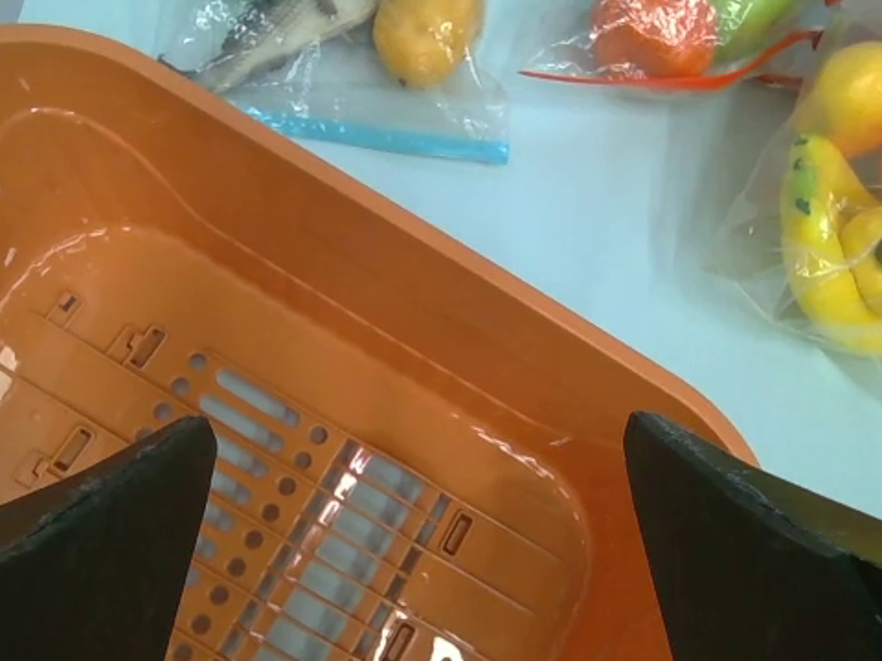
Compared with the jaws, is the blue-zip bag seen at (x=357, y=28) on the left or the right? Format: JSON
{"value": "left"}

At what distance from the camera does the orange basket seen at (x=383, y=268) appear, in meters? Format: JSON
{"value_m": 0.306}

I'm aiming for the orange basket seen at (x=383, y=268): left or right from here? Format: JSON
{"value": "left"}

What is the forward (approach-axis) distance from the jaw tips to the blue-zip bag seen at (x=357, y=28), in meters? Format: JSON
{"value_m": 0.360}

